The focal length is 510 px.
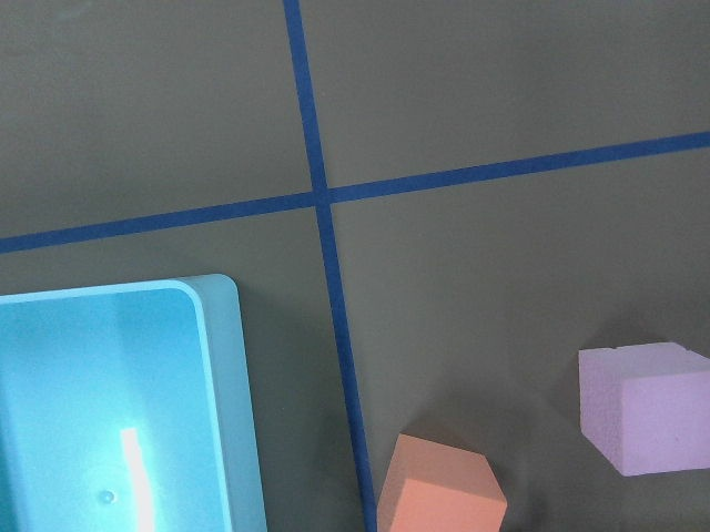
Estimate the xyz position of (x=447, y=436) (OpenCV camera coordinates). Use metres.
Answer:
(0.065, 0.118, 0.362)

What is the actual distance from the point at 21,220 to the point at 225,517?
0.810ft

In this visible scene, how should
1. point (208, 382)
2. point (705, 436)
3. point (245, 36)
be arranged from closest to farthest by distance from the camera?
1. point (208, 382)
2. point (705, 436)
3. point (245, 36)

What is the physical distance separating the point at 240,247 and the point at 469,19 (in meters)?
0.211

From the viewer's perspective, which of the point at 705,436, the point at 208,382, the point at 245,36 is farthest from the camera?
the point at 245,36

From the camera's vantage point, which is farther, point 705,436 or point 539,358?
point 539,358

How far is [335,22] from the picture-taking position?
33.2 cm

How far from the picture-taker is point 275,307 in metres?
0.355

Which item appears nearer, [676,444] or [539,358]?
[676,444]

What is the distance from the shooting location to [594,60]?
33.0cm

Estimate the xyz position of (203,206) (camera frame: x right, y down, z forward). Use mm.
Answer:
(-102, -42, 349)

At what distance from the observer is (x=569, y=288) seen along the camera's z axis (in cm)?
34.7

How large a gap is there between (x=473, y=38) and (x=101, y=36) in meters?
0.243

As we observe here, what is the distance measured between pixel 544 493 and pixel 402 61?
31.4 centimetres

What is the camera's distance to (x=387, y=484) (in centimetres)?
35.3

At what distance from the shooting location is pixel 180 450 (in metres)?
0.366

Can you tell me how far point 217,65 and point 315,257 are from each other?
141 mm

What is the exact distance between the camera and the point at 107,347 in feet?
1.181

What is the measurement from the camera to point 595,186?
33.9 centimetres

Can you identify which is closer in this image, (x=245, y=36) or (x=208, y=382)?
(x=208, y=382)

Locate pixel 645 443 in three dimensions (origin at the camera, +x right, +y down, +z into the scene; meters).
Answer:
(0.167, 0.102, 0.296)

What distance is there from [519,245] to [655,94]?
0.422 feet

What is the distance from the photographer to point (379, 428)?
363 mm
